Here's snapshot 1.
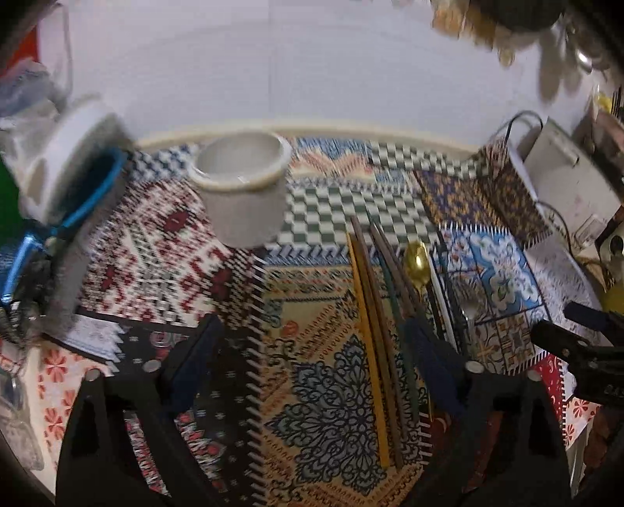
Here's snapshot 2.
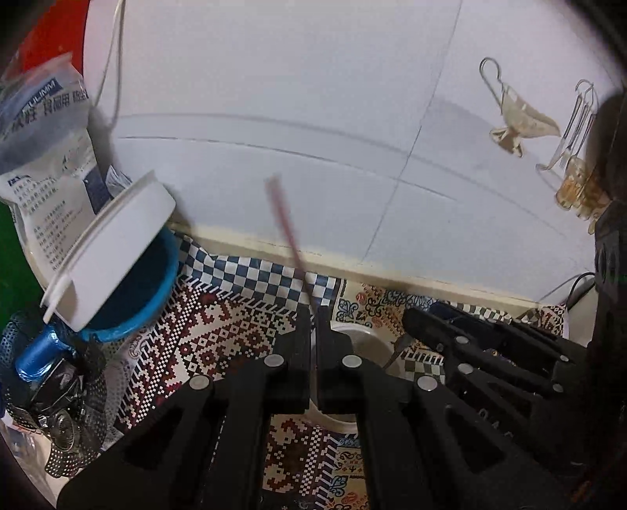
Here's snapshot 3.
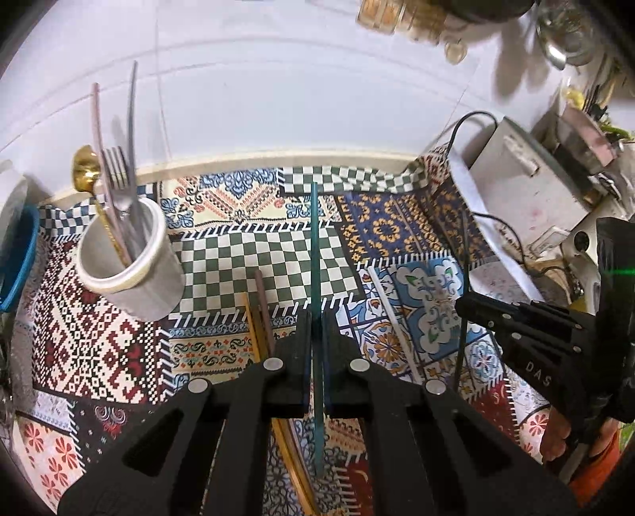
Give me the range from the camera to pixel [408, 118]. 32.1 cm.
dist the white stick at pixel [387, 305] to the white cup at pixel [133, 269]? 24.8 cm.
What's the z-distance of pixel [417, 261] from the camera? 31.0 cm.
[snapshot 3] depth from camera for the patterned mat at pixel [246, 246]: 26.9 cm.
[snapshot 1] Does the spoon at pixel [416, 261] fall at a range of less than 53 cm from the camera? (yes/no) Yes.
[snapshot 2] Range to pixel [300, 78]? 16.6 cm.
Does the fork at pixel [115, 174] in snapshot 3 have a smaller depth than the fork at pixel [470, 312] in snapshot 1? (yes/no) Yes.
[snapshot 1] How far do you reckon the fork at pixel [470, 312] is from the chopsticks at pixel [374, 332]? 11.9 cm.
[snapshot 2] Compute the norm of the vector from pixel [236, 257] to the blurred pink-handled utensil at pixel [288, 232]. 7.7 cm.
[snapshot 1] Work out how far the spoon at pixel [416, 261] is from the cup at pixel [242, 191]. 17.8 cm.
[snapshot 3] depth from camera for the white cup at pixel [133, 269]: 13.4 cm.
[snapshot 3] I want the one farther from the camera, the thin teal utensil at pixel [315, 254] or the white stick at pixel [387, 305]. The white stick.
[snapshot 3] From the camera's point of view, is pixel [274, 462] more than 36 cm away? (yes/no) No.
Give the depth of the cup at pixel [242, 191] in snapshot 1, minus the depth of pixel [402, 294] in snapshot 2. -14.3 cm.
